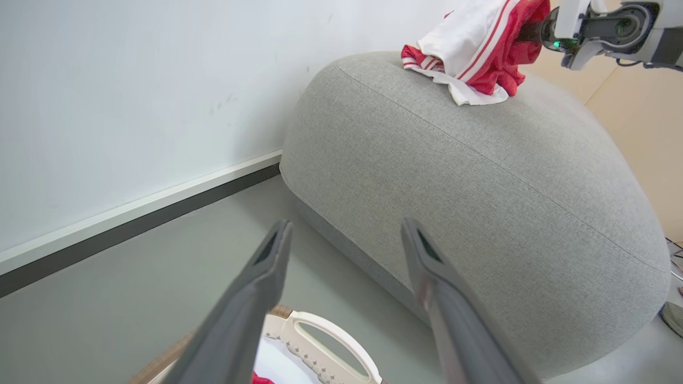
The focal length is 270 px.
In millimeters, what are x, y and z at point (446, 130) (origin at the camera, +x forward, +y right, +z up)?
(341, 131, 77)

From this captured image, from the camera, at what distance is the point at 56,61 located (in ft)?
0.836

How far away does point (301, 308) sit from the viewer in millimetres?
443

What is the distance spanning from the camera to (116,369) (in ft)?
0.995

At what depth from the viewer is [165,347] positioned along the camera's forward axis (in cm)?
33.8

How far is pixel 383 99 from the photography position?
1.212 feet

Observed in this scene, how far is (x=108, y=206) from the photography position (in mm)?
384

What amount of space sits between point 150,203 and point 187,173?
7.7 centimetres

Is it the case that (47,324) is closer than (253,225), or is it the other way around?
(47,324)

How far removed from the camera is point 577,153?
0.349 metres

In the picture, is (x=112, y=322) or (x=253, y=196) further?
(x=253, y=196)

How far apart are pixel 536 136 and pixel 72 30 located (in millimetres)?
535

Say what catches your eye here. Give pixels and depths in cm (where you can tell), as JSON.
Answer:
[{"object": "sofa", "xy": [483, 188], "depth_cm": 31.6}, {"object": "red-and-white striped garment", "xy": [472, 56], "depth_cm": 34.6}, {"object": "white wall", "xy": [125, 106], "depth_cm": 33.1}, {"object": "basket", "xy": [324, 337]}]

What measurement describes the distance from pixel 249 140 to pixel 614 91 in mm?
1484

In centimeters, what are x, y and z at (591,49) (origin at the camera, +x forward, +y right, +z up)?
(30.8, 29.3, 16.8)

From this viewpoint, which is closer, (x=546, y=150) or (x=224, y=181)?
(x=546, y=150)

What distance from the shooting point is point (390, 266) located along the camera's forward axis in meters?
0.415

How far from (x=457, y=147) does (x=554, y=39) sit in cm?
17.8
